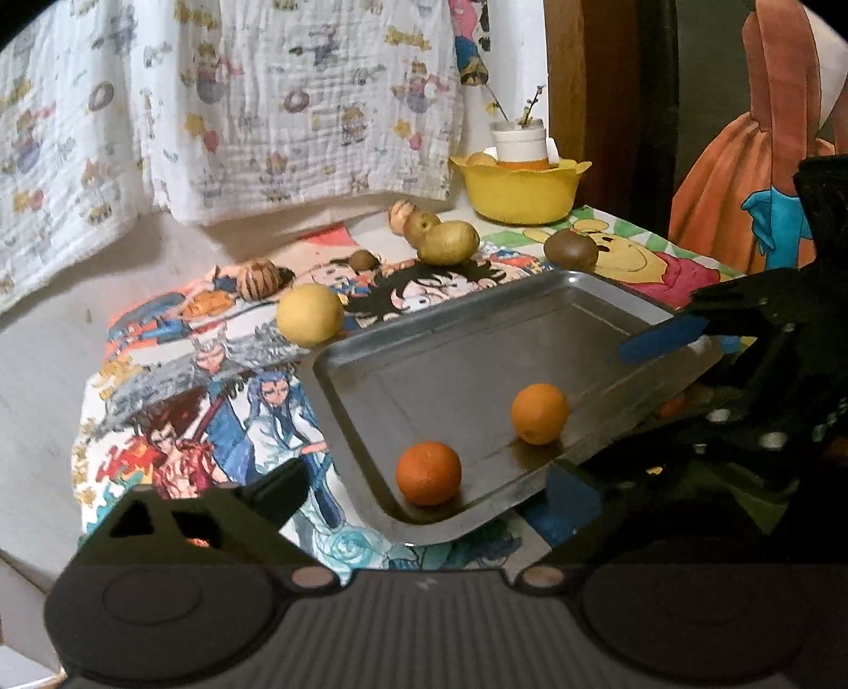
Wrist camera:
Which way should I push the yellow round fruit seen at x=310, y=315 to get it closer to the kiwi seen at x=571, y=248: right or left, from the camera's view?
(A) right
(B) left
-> (A)
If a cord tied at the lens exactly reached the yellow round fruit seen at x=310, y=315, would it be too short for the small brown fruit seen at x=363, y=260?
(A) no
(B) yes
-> (B)
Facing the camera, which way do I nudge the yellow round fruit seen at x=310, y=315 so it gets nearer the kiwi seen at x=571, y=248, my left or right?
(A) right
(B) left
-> (B)
